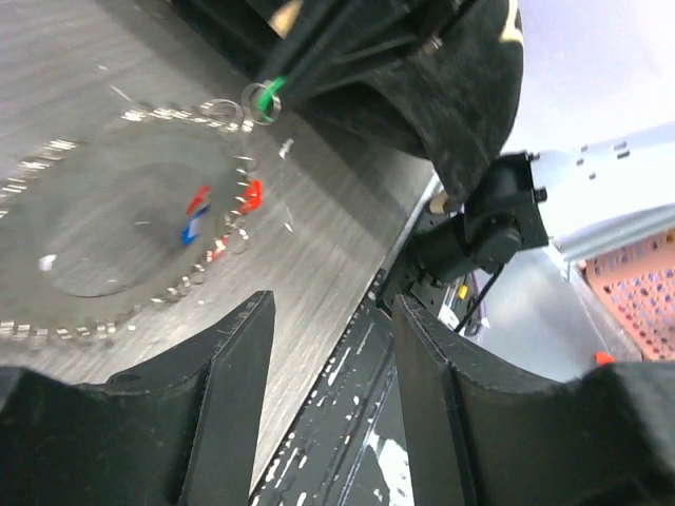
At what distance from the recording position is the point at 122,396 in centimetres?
4.4

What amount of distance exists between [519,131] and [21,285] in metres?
0.661

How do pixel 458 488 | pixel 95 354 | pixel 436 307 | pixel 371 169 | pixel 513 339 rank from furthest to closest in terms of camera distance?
1. pixel 513 339
2. pixel 371 169
3. pixel 436 307
4. pixel 95 354
5. pixel 458 488

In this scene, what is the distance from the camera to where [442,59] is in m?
0.328

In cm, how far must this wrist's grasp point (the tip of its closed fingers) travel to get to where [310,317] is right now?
20.4

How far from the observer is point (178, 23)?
0.394 metres

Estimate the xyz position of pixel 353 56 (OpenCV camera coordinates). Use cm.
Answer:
(0.7, -9.0, 18.6)

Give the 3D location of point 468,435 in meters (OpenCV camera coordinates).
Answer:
(0.019, 0.027, 0.060)

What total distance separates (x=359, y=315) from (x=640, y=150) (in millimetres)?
262

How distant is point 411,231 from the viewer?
18.93 inches

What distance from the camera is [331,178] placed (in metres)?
0.438

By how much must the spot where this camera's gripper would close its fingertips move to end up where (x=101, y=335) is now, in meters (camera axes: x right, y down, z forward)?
(-0.142, 0.033, 0.101)

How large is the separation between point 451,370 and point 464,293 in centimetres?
44.1

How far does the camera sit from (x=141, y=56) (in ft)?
1.156

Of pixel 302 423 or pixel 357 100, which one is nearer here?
pixel 302 423

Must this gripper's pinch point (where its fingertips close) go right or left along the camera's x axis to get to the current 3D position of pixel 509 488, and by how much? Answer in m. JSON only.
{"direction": "right", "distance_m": 0.025}

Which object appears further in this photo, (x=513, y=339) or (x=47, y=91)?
(x=513, y=339)

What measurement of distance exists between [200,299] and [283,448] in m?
0.121

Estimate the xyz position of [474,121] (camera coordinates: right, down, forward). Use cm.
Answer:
(11.3, -11.0, 34.1)

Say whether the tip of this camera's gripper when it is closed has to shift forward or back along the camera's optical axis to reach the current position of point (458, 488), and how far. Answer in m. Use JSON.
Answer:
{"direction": "back", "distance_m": 0.077}

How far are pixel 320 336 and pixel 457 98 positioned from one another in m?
0.226

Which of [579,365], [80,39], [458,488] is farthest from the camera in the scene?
[579,365]

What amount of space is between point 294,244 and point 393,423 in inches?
7.00

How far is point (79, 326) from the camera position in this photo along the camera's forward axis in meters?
0.245

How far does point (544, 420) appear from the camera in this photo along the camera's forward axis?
0.146ft

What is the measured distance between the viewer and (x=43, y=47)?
11.90 inches

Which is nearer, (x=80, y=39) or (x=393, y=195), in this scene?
(x=80, y=39)
